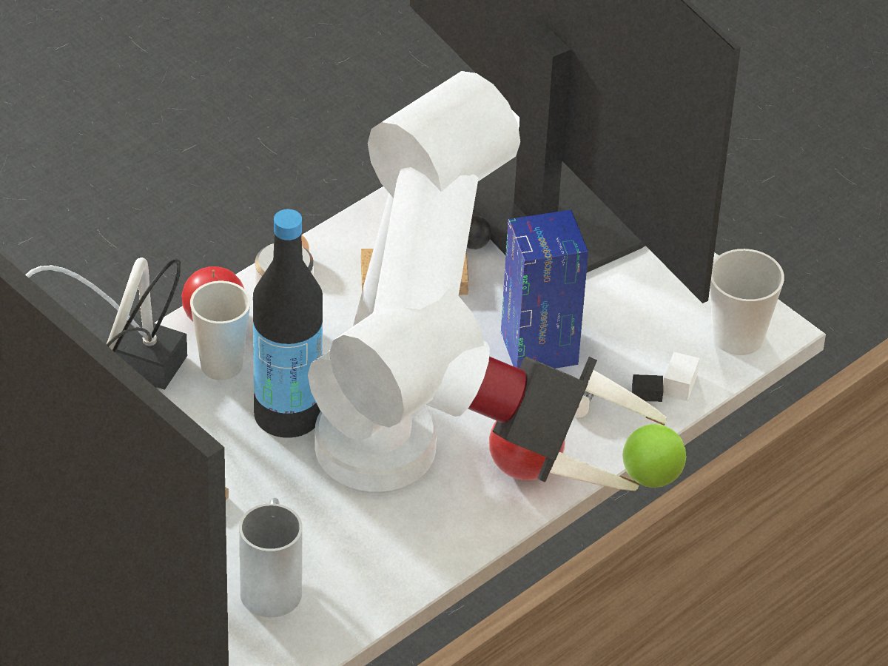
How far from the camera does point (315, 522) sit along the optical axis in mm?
3633

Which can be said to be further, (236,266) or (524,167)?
(236,266)

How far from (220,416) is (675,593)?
70.2 centimetres

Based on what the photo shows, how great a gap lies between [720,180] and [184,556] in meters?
0.775

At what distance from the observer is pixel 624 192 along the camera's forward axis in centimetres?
379.5

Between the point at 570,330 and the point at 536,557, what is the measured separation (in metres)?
0.825

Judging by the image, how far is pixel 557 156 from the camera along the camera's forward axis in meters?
3.884

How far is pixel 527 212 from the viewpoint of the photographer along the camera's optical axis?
156.07 inches

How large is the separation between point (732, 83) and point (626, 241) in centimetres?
47.2

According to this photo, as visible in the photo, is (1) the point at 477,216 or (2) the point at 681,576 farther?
(1) the point at 477,216

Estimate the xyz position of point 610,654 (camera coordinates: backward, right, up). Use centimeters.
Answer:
(-322.3, 16.2, -31.1)

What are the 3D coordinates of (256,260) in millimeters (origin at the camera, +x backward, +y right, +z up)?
(-3745, -211, 82)

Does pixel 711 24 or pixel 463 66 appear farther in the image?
pixel 463 66

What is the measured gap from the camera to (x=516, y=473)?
11.982ft

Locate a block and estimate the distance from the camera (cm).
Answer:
(648, 387), 376.5 cm

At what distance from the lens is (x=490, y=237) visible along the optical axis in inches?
154.71

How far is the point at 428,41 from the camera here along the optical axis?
17.336ft

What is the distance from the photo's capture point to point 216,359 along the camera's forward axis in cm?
374.9
